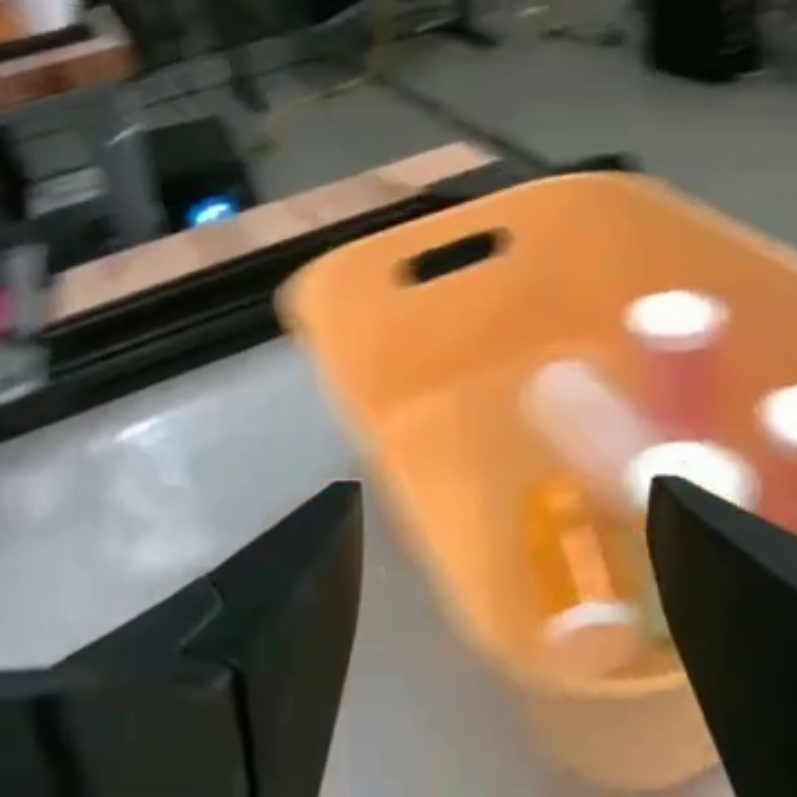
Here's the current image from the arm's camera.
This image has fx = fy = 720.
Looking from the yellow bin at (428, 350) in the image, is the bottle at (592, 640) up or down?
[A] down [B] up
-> A
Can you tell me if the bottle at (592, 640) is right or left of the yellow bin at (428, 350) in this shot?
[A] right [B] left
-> A
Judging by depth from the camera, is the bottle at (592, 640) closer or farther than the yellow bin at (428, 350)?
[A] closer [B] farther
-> A
